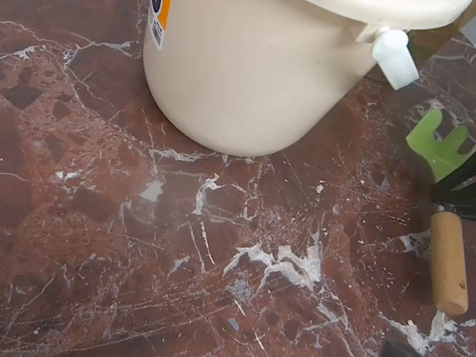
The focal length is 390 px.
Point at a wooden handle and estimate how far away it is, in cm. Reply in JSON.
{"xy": [447, 264], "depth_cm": 31.1}
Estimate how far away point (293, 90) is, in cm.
25.9
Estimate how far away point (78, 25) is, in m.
0.379
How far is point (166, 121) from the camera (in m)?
0.347
